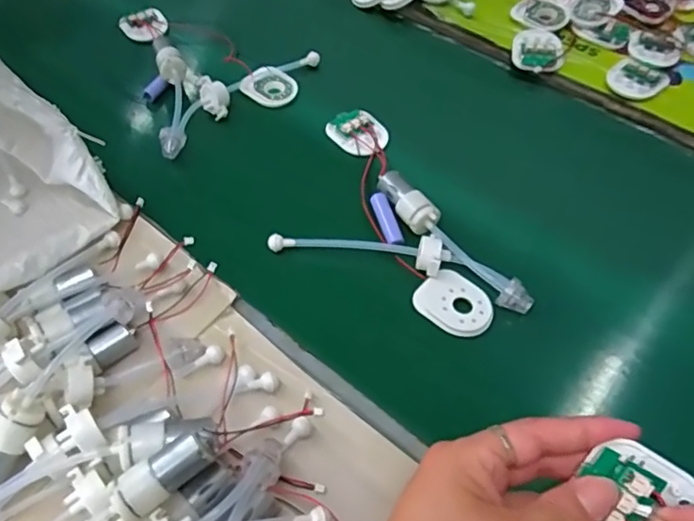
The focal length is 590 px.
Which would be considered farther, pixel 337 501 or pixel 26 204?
pixel 26 204

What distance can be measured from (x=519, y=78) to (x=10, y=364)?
56.6 cm

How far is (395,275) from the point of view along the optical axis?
19.88 inches

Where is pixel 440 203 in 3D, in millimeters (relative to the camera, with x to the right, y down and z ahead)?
(104, -65, 699)

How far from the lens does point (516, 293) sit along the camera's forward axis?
46.6 centimetres

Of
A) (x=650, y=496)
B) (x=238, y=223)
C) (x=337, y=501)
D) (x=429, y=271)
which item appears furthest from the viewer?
(x=238, y=223)

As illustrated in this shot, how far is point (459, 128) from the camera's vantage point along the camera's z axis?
2.208 feet

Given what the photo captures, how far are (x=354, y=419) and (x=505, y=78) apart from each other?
43.4cm

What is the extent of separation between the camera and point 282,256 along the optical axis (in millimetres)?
497

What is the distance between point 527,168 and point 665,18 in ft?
0.736

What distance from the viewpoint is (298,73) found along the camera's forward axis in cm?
64.2

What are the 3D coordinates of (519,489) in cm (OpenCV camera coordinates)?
(8.4, 11.4, 30.3)

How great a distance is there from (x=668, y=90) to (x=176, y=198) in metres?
0.499

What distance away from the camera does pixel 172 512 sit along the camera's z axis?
1.100 ft

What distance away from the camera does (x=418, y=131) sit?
67.1 cm

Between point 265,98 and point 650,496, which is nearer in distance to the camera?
point 650,496

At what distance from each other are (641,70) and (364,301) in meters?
0.380

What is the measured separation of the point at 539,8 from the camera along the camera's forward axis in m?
0.702

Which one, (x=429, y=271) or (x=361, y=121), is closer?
(x=429, y=271)

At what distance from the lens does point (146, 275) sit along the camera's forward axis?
45.2 centimetres

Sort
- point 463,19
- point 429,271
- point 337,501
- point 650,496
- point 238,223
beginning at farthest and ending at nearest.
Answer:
point 463,19
point 238,223
point 429,271
point 337,501
point 650,496

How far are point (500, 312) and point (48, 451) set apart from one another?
0.338 meters

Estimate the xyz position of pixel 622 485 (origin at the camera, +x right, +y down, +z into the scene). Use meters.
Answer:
(0.126, 0.104, 0.288)
